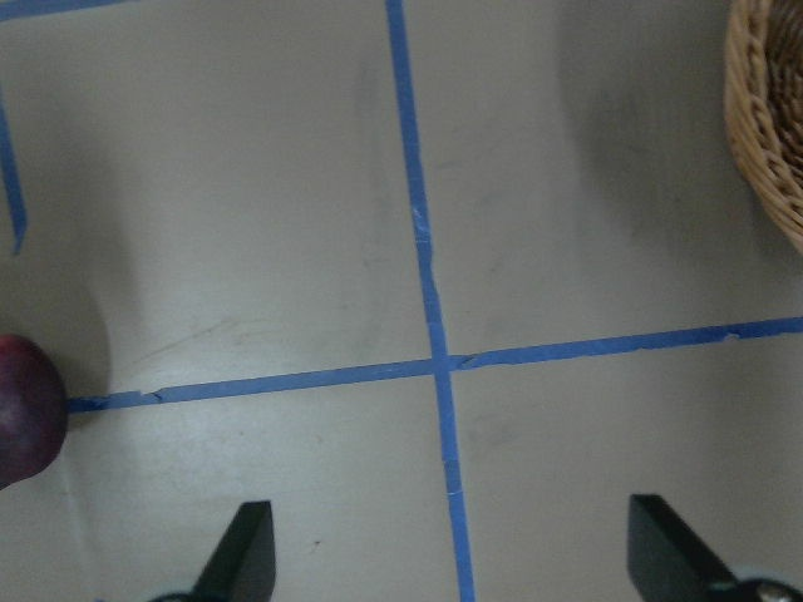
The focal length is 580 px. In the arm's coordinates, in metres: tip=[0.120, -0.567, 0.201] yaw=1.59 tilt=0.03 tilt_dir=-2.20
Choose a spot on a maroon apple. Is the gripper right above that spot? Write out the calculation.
Maroon apple: pixel (31, 388)
Spot straight below the gripper: (432, 364)
Offset right in the image ≈ -0.233 m
Offset up in the image ≈ -0.006 m
Image right, in the arm's axes = (cos(yaw), sin(yaw)) = (cos(1.59), sin(1.59)) = (-0.019, 1.000)
Image up, in the arm's axes = (-sin(yaw), cos(yaw)) = (-1.000, -0.019)
Move = offset right × image right + offset up × image up = -0.233 × (-0.019, 1.000) + (-0.006) × (-1.000, -0.019) = (0.010, -0.233) m
Goal = tip + move = (0.120, -0.567) + (0.010, -0.233) = (0.130, -0.800) m
Length of the move = √(0.010² + (-0.233)²) = 0.233 m
Lined up (within 0.02 m)? 0.233 ≥ 0.02, so no
